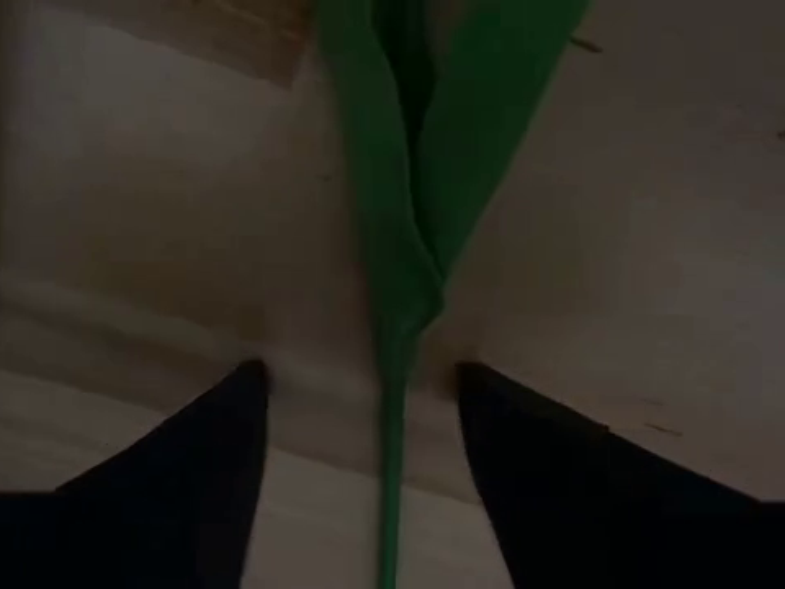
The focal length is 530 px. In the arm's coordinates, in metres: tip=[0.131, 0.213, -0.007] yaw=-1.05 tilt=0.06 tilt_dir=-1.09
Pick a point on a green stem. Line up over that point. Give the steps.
Green stem: pixel (391, 475)
Going straight down, the gripper lands at: (367, 384)
Gap right in the picture ≈ 0.006 m
Gap up in the picture ≈ -0.023 m
Picture right, in the arm's axes = (cos(yaw), sin(yaw)) = (cos(-1.05), sin(-1.05)) = (0.498, -0.867)
Picture up, in the arm's axes = (-sin(yaw), cos(yaw)) = (0.867, 0.498)
Move = gap right * picture right + gap up * picture up = 0.006 * (0.498, -0.867) + (-0.023) * (0.867, 0.498) = (-0.017, -0.017) m
Target = tip + move = (0.131, 0.213) + (-0.017, -0.017) = (0.114, 0.196) m
Length of the move = sqrt((-0.017)^2 + (-0.017)^2) = 0.024 m
Already lined up (within 0.02 m)? 0.024 >= 0.02, so no
